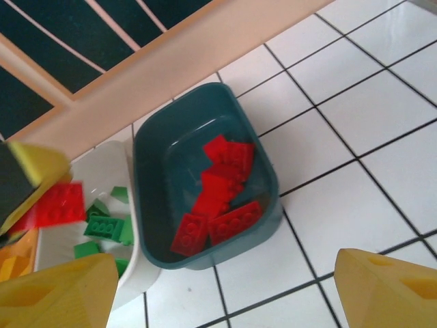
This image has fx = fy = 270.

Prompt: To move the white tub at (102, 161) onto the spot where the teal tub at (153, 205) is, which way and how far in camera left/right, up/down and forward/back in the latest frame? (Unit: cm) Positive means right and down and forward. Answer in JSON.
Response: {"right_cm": 10.9, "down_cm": 6.0, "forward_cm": -9.8}

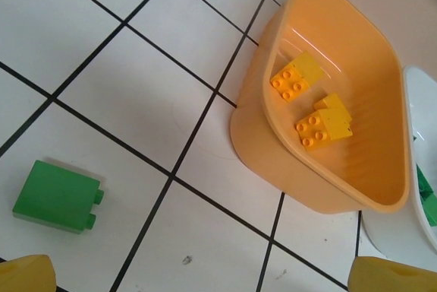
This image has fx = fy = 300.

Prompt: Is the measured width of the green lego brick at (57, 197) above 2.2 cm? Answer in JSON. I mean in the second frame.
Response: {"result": true}

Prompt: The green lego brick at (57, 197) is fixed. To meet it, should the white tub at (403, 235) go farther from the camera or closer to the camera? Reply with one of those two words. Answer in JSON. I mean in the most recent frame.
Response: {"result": "closer"}

